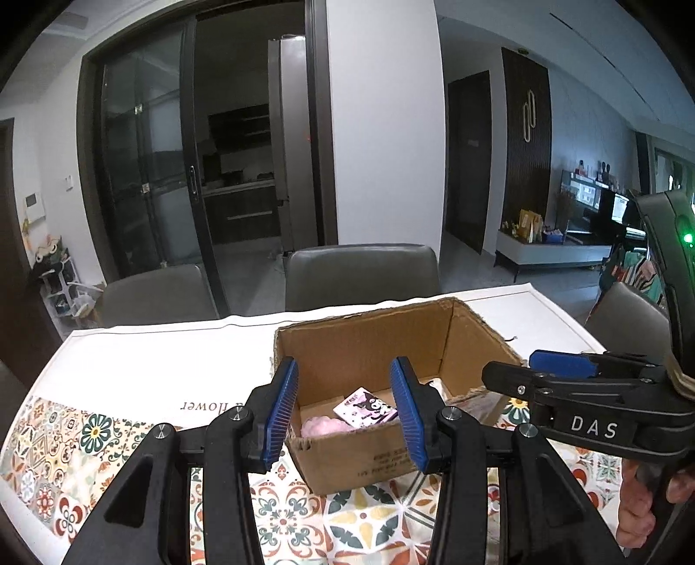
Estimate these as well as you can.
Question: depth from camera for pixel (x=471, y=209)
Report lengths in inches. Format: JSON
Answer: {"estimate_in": 108.3}

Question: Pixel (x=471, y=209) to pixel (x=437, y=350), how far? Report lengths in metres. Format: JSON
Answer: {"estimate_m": 2.945}

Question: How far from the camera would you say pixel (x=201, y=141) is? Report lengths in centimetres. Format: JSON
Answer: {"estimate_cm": 262.8}

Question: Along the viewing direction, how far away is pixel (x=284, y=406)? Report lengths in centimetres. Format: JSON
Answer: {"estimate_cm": 9.2}

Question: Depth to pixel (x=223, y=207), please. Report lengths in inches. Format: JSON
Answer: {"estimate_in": 115.5}

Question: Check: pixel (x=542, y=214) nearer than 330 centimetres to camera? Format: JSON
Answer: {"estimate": true}

